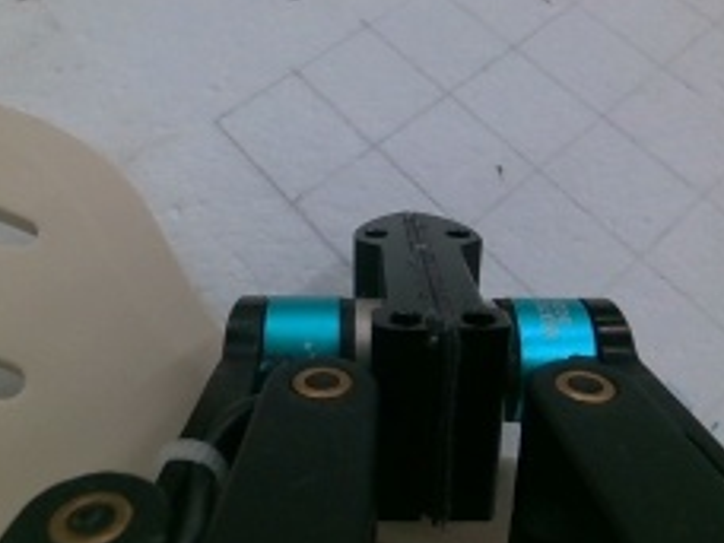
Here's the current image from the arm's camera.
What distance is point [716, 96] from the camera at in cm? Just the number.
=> 13.9
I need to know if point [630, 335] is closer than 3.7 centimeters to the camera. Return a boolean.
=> False
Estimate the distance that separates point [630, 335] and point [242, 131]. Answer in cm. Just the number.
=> 8.1
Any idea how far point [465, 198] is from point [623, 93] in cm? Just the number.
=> 4.3
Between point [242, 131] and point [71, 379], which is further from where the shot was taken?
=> point [242, 131]
